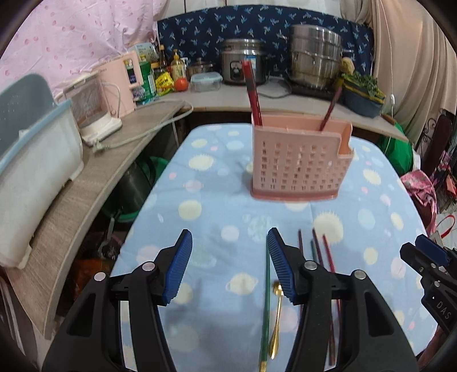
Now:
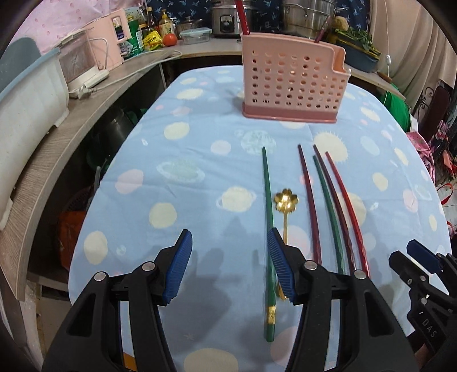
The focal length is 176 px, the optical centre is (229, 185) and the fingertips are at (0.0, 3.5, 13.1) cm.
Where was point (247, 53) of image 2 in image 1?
[258, 144]
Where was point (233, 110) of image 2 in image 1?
[242, 189]
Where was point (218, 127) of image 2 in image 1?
[228, 210]
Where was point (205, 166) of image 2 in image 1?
[216, 252]
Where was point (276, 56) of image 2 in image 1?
[285, 147]
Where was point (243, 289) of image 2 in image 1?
[243, 348]
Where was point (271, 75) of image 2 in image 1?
[279, 164]
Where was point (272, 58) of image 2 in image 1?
[280, 150]
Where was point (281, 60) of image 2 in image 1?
[289, 151]
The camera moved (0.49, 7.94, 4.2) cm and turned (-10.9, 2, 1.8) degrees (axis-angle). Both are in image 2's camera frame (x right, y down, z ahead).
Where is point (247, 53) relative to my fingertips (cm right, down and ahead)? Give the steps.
In image 1: (258, 144)
Lens distortion: too large to triangulate
Depth by eye ≈ 19.9 cm
Right of the camera ≈ 2.6 cm
Down from the camera ≈ -18.9 cm
From the fingertips = (right, down, depth) - fingertips = (2.6, -18.9, 19.9) - (0.0, 3.5, 13.1) = (2.6, -22.4, 6.8) cm
Would closing now pinch that exact spot? no
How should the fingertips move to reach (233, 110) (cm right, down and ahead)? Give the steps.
In image 1: (242, 189)
Lens distortion: too large to triangulate
Depth by eye ≈ 30.6 cm
Right of the camera ≈ 0.8 cm
Down from the camera ≈ -13.9 cm
From the fingertips = (right, down, depth) - fingertips = (0.8, -13.9, 30.6) - (0.0, 3.5, 13.1) = (0.8, -17.4, 17.5) cm
Would closing now pinch that exact spot? no
